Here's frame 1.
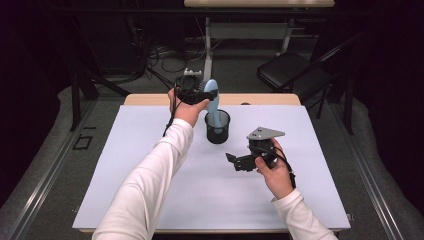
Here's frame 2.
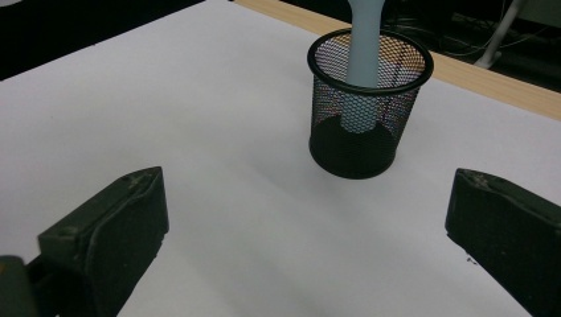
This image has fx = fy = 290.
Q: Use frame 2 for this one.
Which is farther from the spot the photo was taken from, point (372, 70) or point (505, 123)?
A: point (505, 123)
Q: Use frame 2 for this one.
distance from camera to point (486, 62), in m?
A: 1.408
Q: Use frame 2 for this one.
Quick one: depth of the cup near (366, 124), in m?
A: 0.214
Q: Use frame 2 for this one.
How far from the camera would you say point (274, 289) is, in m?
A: 0.202
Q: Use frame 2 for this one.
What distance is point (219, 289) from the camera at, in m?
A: 0.204
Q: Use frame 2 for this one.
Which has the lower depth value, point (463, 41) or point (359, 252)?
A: point (359, 252)
